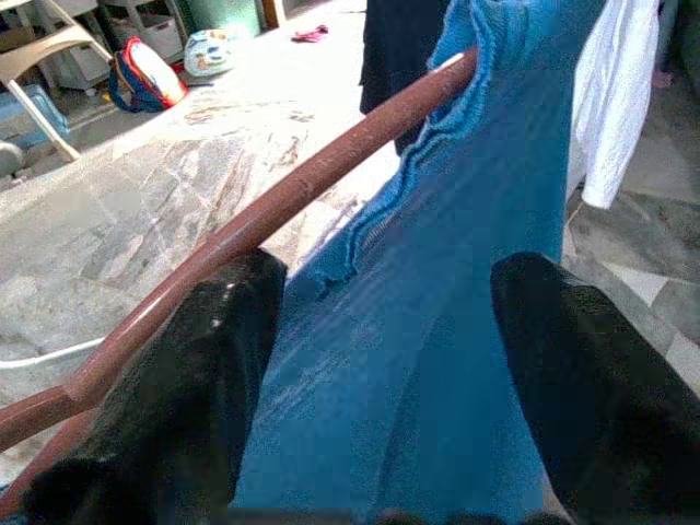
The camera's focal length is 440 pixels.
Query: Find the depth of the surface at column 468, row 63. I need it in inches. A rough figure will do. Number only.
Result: 4
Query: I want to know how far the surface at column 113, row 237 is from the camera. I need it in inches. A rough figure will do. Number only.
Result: 51
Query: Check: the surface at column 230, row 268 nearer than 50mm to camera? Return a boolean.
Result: false
